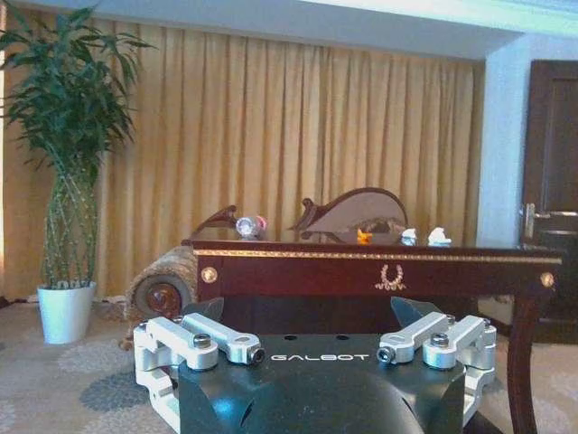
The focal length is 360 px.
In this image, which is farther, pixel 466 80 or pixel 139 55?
pixel 466 80

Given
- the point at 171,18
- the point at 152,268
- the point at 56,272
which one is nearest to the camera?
the point at 152,268

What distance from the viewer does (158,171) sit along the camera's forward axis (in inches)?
117.18

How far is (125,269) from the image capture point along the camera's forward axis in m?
2.95

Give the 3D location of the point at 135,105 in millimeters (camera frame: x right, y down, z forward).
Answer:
(-1281, -958, 2915)

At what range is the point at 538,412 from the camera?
1636 millimetres

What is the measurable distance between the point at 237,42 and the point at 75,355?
263.3 centimetres

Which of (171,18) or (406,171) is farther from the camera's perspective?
(406,171)

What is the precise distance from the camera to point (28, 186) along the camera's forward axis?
109.58 inches

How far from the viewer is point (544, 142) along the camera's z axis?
250.2 centimetres

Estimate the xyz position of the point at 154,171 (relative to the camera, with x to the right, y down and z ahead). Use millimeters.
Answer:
(-1143, -421, 2972)

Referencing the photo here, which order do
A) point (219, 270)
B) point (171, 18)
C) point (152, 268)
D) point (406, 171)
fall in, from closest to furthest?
1. point (219, 270)
2. point (152, 268)
3. point (171, 18)
4. point (406, 171)

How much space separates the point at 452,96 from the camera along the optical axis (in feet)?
11.21

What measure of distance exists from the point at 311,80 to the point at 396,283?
2.50 metres

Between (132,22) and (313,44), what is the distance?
4.996ft

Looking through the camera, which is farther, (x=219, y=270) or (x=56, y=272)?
(x=56, y=272)

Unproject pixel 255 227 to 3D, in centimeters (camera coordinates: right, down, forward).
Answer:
(-11.1, 1.8, 109.4)

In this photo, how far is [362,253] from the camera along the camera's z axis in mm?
1051

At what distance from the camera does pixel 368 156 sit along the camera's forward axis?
3305 mm

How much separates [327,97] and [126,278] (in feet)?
7.67

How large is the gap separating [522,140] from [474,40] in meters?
0.92

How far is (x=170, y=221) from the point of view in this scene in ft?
9.90

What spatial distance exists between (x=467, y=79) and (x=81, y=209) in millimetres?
3534
